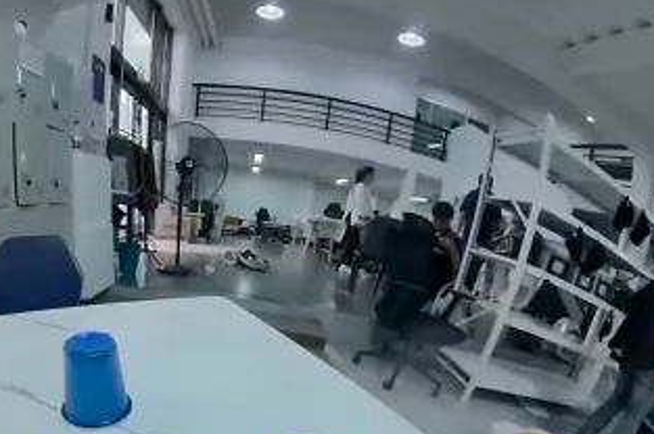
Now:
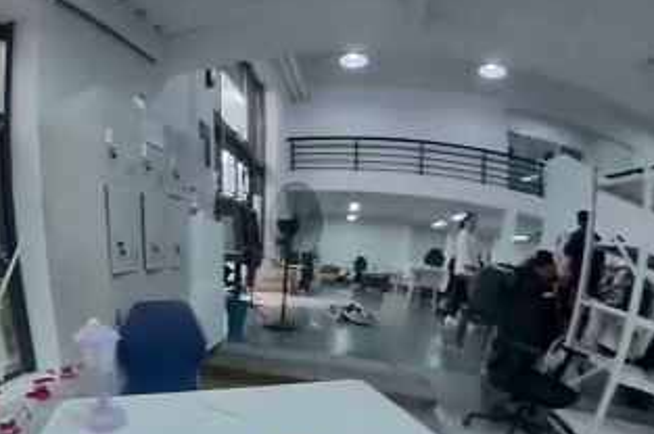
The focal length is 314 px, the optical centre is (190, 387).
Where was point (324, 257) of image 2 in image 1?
[228, 208]
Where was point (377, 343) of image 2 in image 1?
[273, 288]
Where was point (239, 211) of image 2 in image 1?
[132, 151]
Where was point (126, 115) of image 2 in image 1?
[3, 41]
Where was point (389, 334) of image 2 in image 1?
[286, 281]
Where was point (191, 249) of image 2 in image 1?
[72, 185]
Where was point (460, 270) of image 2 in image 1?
[355, 220]
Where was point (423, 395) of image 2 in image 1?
[312, 333]
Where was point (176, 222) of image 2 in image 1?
[55, 155]
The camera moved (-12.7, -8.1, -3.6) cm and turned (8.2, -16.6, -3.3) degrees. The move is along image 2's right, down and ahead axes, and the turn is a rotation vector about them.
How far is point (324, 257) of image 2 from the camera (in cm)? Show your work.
Same point in image 1: (228, 208)
Lens distortion: too large to triangulate
Depth: about 515.8 cm
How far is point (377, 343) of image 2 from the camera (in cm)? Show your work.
Same point in image 1: (273, 288)
Lens distortion: too large to triangulate
Depth: about 278.3 cm
